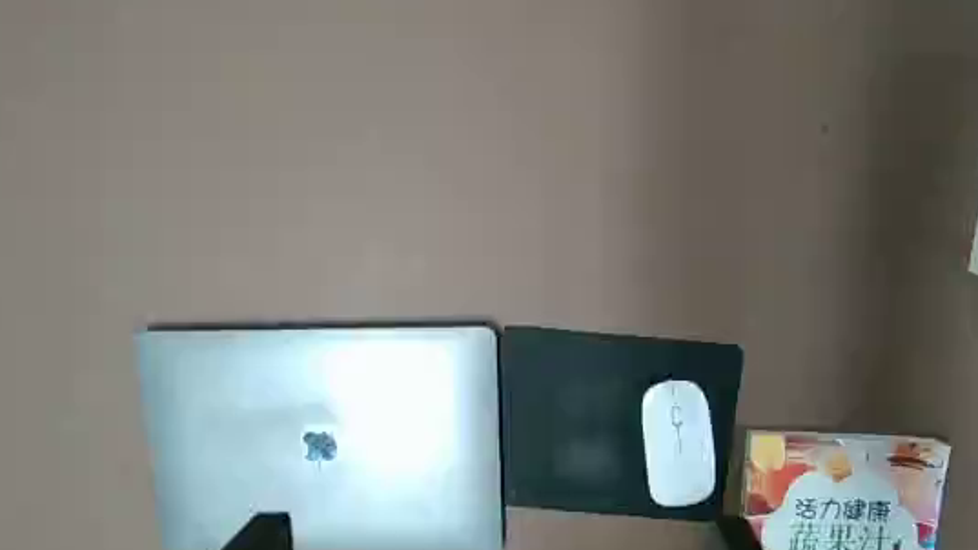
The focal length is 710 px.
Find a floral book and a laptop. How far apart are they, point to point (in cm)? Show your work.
Floral book: pixel (842, 509), depth: about 61.6 cm
Laptop: pixel (361, 432), depth: about 60.9 cm
Gap across the image: about 42.4 cm
Depth gap = 61.6 - 60.9 = 0.7 cm
Total distance = sqrt(gap across the image^2 + depth gap^2) = sqrt(42.4^2 + 0.7^2) = 42.4 cm
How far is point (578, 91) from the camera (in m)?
0.57
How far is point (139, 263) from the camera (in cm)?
59.3
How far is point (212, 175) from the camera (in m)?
0.58
